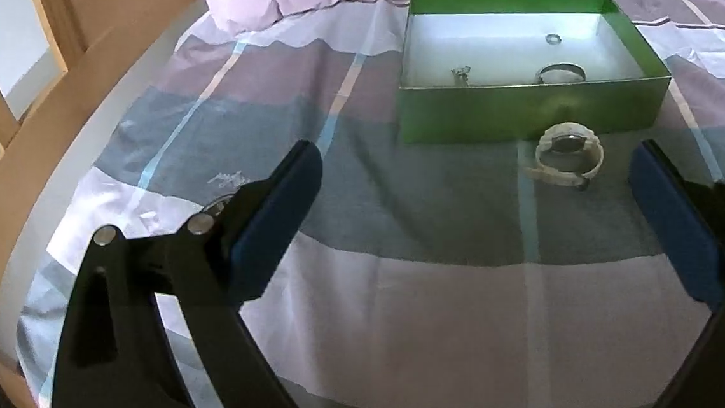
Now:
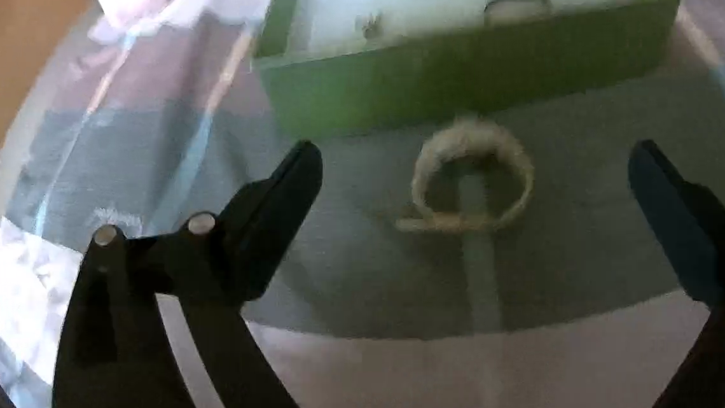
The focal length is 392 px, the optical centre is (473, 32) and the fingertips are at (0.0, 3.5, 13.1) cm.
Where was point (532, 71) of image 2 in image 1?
[569, 116]
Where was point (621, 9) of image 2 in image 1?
[631, 83]
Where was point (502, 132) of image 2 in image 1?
[545, 153]
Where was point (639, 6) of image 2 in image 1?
[643, 82]
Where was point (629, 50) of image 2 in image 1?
[634, 111]
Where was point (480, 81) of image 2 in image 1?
[533, 119]
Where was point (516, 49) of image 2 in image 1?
[563, 100]
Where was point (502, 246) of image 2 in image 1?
[543, 219]
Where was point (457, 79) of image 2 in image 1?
[518, 117]
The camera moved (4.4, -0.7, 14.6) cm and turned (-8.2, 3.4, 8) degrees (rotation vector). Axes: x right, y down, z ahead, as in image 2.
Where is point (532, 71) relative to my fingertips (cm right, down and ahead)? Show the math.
Same point in image 1: (569, 116)
Lens distortion: too large to triangulate
Estimated depth ~ 24.0 cm
Right of the camera = (x - centre x) * depth / focal length = (532 - 473) * 24.0 / 392 = 3.6 cm
Down from the camera = (y - centre y) * depth / focal length = (71 - 32) * 24.0 / 392 = 2.4 cm
From the fingertips = (right, down, depth) - fingertips = (3.6, 2.4, 24.0) - (0.0, 3.5, 13.1) = (3.6, -1.1, 10.9) cm
Is that point where the fingertips would close? no
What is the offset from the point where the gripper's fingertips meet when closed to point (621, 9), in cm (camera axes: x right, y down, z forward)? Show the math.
Same point in image 1: (631, 83)
Lens distortion: too large to triangulate
Estimated depth ~ 22.5 cm
Right of the camera ~ 8.9 cm
Down from the camera ~ -1.4 cm
From the fingertips = (right, down, depth) - fingertips = (8.9, -1.4, 22.5) - (0.0, 3.5, 13.1) = (8.9, -4.9, 9.4) cm
Is that point where the fingertips would close? no
